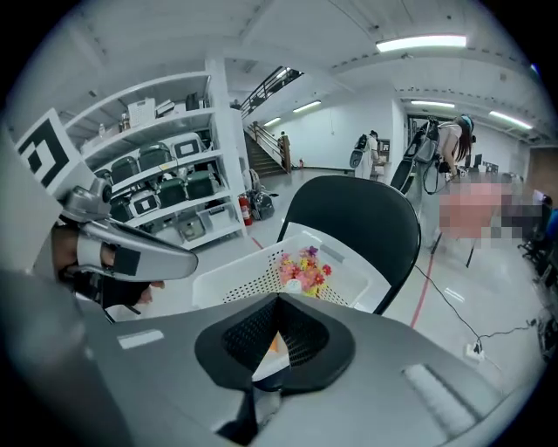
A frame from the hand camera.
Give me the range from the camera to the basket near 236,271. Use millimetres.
346
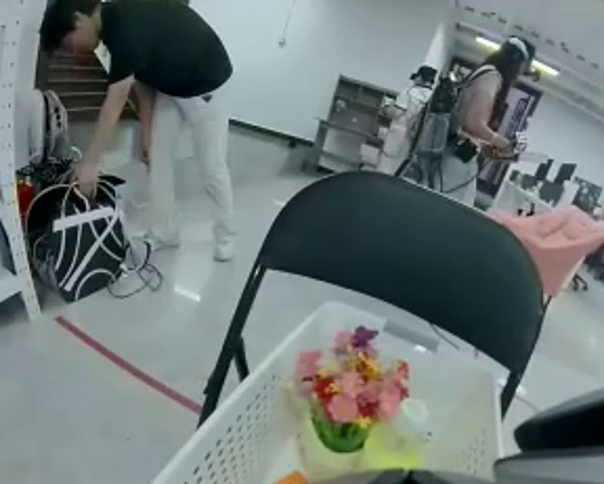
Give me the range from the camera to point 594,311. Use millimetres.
2252
